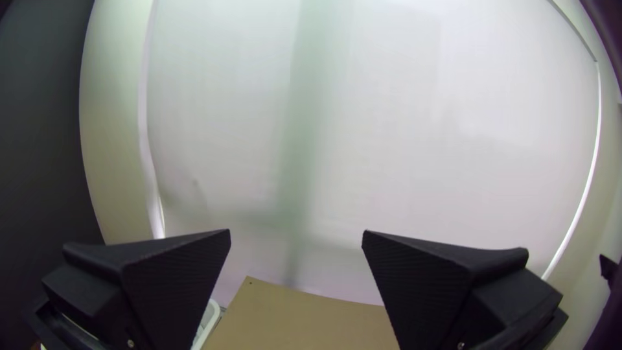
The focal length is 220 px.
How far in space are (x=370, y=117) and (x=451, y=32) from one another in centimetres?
33.3

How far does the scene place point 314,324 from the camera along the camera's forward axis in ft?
1.708

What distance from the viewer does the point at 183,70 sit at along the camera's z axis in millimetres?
529

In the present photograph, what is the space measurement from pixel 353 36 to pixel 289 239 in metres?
0.572

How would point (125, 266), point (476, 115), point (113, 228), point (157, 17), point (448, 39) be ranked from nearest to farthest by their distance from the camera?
1. point (125, 266)
2. point (448, 39)
3. point (476, 115)
4. point (157, 17)
5. point (113, 228)

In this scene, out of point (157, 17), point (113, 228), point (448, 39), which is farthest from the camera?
point (113, 228)

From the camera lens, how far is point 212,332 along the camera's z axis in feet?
1.467

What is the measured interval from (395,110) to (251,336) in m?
0.661

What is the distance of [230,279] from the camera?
761mm

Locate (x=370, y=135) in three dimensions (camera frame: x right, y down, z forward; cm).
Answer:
(18.0, -10.5, 50.6)

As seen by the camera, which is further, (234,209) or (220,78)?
(234,209)

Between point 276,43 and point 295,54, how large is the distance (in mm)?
54

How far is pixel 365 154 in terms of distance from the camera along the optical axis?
0.524 metres

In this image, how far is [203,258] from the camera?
0.259 feet

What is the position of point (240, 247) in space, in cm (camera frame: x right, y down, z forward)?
(-17.9, 22.4, 69.3)

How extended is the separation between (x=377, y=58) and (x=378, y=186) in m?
0.317

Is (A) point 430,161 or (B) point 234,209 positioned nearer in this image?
(A) point 430,161

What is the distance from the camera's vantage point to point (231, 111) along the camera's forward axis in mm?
546

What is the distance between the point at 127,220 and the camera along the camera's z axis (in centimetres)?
78.8

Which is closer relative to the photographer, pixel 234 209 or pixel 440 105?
pixel 440 105

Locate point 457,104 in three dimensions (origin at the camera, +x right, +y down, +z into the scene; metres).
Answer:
(0.405, -0.188, 0.427)

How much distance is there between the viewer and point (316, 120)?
1.698ft

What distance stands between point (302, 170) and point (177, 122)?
0.399m
